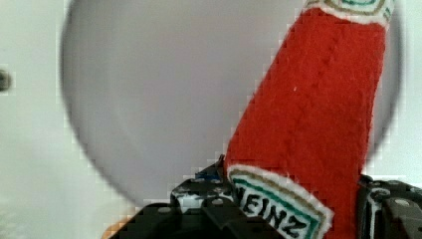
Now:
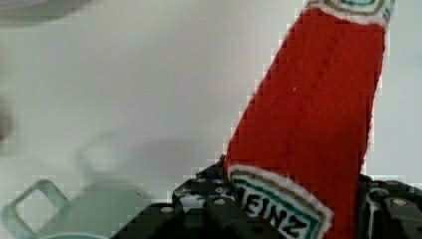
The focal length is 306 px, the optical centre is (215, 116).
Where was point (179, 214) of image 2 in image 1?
on the gripper
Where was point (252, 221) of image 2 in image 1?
on the gripper
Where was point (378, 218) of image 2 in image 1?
on the gripper
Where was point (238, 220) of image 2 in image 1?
on the gripper
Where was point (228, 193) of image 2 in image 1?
on the gripper
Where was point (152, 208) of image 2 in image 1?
on the gripper
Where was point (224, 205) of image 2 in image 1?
on the gripper
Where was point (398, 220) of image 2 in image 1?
on the gripper
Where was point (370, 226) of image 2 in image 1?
on the gripper
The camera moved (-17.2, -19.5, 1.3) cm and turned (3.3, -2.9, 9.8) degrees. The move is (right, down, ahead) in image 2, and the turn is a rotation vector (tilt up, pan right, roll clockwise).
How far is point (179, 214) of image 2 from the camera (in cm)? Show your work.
Match in image 1: it moves with the camera, so can't triangulate
Depth by eye: about 10.3 cm
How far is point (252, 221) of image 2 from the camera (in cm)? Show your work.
Match in image 1: it moves with the camera, so can't triangulate
Depth by eye: about 8.9 cm
